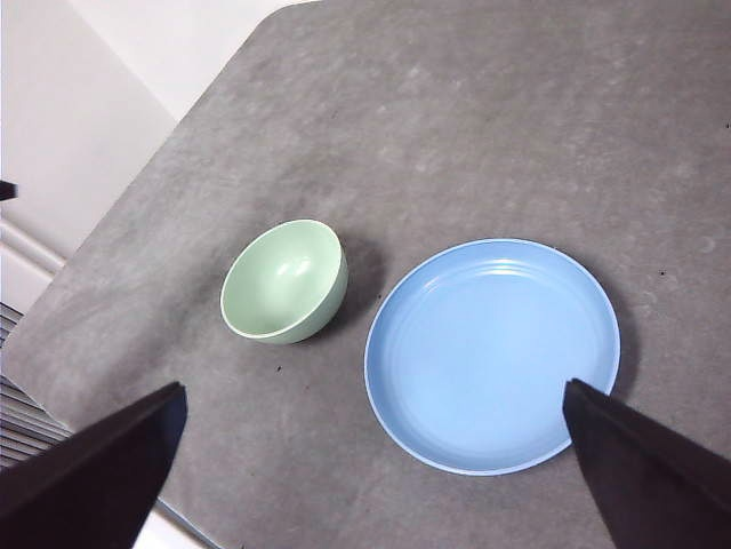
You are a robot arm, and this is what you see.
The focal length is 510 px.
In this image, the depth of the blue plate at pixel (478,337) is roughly 42.8 cm.
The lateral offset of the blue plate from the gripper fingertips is 8.6 cm right.
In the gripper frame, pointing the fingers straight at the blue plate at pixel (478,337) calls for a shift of 8.6 cm right and 13.3 cm down.
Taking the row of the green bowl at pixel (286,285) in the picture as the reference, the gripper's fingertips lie below it.
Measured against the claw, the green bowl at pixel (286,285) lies left.
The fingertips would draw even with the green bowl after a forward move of 40.2 cm.
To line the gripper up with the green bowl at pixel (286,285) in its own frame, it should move 9.4 cm left and 13.9 cm down.
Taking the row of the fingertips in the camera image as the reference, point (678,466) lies below it.
